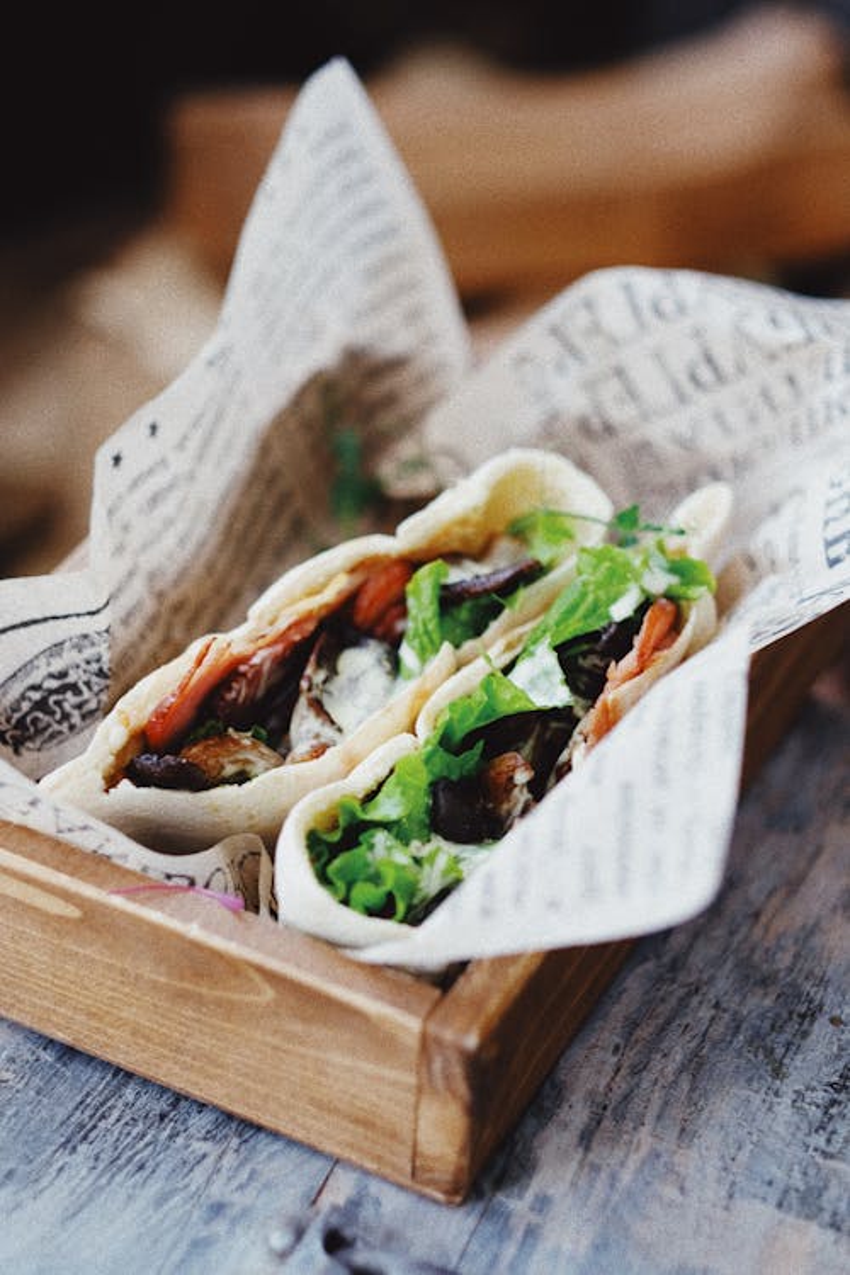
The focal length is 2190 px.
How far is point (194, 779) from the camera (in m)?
0.47
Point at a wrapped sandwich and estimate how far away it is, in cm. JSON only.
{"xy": [334, 658], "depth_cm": 51.6}
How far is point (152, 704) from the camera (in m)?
0.48
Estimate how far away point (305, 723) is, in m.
0.50
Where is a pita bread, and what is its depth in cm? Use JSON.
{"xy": [323, 597], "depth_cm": 51.5}
